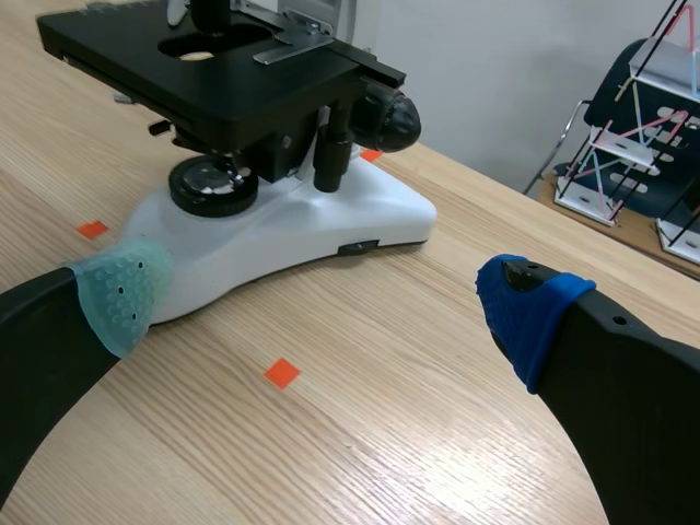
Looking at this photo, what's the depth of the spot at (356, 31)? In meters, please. 0.309 meters
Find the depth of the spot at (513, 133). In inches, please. 55.3 inches
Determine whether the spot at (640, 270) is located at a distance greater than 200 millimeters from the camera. yes
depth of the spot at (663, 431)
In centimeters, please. 6.7 centimeters
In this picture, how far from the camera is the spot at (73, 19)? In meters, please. 0.228 meters
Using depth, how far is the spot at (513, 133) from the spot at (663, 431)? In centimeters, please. 148.5 centimeters
